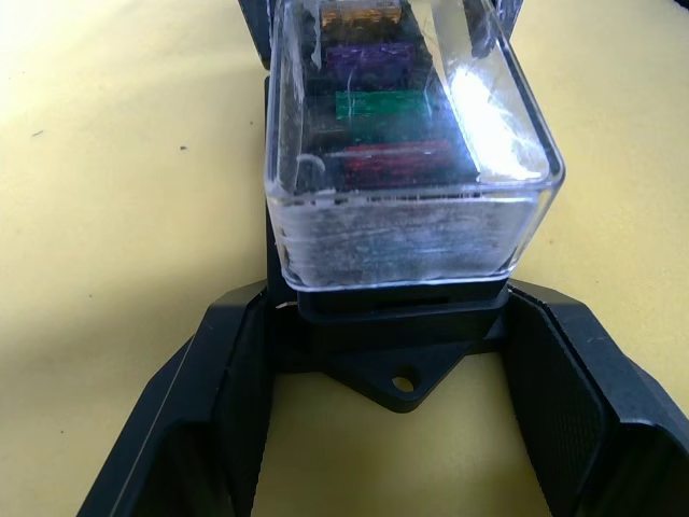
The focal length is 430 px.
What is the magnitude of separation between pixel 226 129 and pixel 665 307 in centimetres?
13.0

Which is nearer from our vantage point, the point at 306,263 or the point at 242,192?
the point at 306,263

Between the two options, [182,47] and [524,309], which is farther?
[182,47]

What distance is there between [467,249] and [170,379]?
0.052m

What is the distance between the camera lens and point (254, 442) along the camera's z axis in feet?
0.233

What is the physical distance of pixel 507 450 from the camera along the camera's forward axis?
0.272 feet

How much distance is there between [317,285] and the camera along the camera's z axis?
0.069m

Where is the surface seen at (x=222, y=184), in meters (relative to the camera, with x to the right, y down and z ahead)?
(-0.035, -0.020, 0.122)

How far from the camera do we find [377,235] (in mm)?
69

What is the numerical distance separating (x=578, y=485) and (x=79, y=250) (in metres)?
0.123

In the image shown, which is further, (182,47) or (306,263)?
(182,47)

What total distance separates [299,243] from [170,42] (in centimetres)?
14.8

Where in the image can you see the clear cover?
(410, 130)

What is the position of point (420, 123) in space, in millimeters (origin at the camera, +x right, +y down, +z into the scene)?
(12, -21, 66)

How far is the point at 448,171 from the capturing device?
0.063 m

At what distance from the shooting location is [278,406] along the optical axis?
0.089 metres

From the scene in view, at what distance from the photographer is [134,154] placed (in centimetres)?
13.3

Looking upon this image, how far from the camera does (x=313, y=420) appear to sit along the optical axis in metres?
0.087
